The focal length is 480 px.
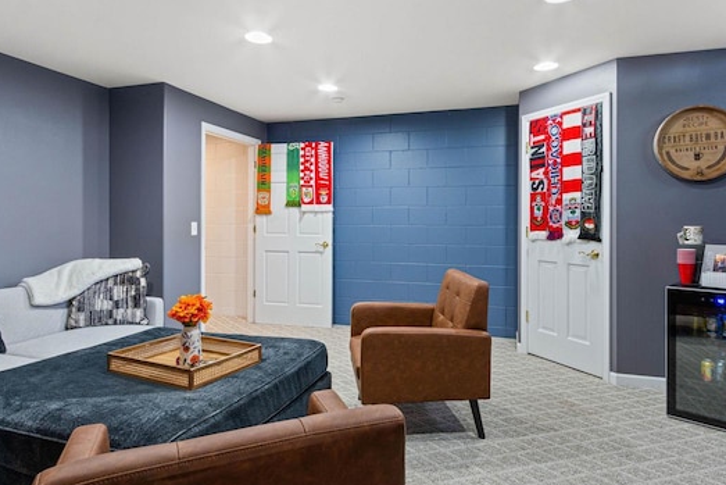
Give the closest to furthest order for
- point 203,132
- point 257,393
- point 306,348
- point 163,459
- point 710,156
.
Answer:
point 163,459
point 257,393
point 306,348
point 710,156
point 203,132

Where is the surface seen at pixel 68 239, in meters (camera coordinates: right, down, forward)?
(-2.39, -0.03, 3.92)

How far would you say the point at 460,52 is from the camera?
3.31 metres

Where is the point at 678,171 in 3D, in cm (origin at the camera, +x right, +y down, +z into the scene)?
(218, -49, 327)

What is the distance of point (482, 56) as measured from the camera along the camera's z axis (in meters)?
3.40

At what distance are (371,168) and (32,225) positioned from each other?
319 cm

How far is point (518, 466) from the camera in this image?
7.76 feet

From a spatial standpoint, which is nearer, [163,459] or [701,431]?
[163,459]

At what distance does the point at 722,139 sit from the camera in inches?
125

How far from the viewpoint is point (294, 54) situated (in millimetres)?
3358

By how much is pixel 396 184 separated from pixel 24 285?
3459 mm

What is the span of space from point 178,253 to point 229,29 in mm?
2080

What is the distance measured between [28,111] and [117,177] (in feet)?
2.74

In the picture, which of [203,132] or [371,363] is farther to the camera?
[203,132]

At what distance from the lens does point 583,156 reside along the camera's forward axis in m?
3.70

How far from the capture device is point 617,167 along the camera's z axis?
11.3ft

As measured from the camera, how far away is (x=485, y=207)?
500cm

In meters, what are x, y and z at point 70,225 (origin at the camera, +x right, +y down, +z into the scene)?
(-2.38, -0.14, 3.93)

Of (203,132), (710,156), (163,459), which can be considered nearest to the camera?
(163,459)

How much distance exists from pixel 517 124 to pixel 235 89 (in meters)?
2.79

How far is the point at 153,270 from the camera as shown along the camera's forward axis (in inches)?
161

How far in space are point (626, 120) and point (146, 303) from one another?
12.4 ft

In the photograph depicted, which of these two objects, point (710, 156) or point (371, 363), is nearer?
point (371, 363)
